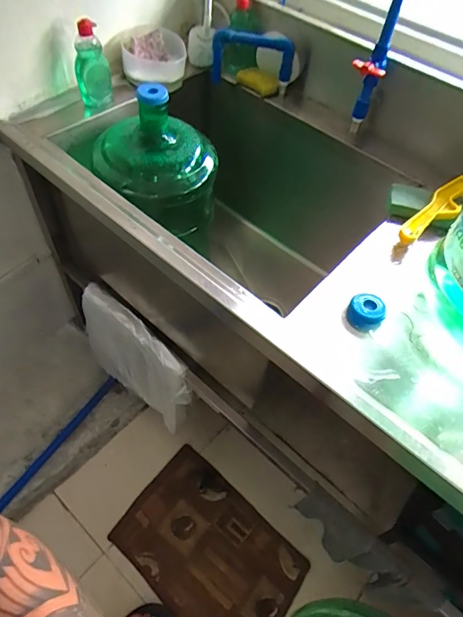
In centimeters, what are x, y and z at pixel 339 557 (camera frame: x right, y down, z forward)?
(22.4, 51.7, 87.2)

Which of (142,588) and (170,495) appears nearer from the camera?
(142,588)

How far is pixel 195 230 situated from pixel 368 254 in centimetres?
37.1

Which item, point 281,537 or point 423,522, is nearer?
point 423,522

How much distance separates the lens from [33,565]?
339mm

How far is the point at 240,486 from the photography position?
130.5 centimetres

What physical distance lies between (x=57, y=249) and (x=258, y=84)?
609 mm

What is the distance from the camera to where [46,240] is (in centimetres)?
100.2

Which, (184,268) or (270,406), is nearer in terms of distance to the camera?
(184,268)

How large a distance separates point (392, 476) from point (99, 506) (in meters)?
0.845

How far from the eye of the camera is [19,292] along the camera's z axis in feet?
3.470

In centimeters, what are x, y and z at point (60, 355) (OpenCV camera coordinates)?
(-51.7, 14.2, 126.9)

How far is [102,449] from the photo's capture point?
126.1 cm

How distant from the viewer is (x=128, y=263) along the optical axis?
1.253 metres

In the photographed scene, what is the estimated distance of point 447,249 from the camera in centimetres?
58.8

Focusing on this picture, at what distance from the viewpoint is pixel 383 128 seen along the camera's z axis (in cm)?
96.6

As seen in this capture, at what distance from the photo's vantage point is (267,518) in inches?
48.78

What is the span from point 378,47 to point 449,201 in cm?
31.3

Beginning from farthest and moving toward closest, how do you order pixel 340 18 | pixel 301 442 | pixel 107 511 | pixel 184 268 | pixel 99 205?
pixel 301 442 > pixel 107 511 > pixel 340 18 > pixel 99 205 > pixel 184 268

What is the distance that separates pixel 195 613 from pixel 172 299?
851 millimetres

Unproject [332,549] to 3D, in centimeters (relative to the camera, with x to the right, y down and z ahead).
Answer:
(21.2, 50.5, 88.2)

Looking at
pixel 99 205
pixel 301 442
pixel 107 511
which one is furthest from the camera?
pixel 301 442

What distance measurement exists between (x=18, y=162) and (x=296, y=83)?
2.052 ft
